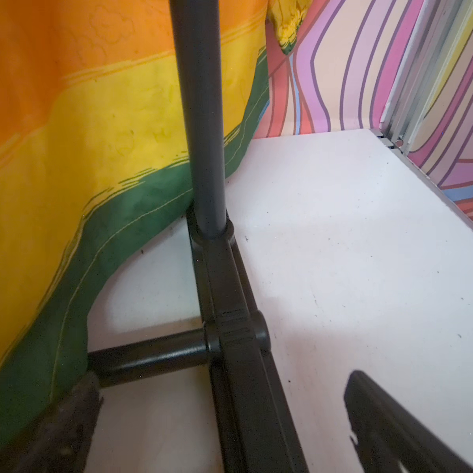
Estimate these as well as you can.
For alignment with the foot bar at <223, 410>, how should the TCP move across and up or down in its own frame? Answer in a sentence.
Translate 0.0 centimeters right and 4.4 centimeters down.
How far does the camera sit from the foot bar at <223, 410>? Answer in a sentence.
I'd say 13.2 centimeters.
